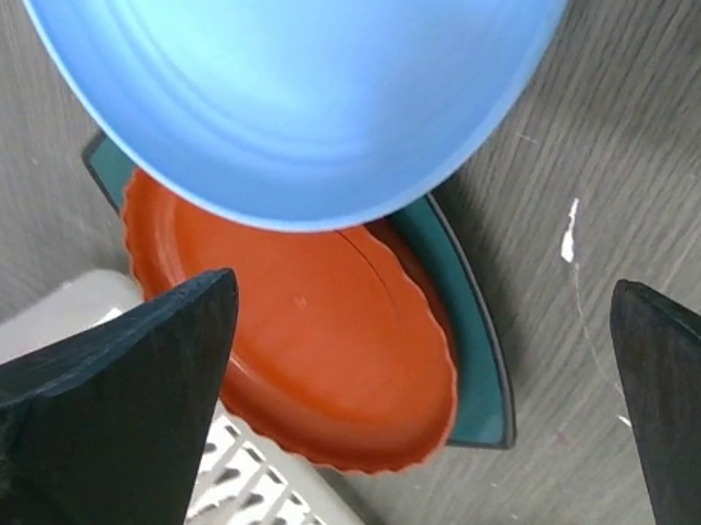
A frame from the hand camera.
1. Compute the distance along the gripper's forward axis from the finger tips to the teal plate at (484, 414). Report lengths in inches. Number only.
0.9
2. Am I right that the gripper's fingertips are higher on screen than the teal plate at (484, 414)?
yes
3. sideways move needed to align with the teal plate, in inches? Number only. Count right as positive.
+0.9
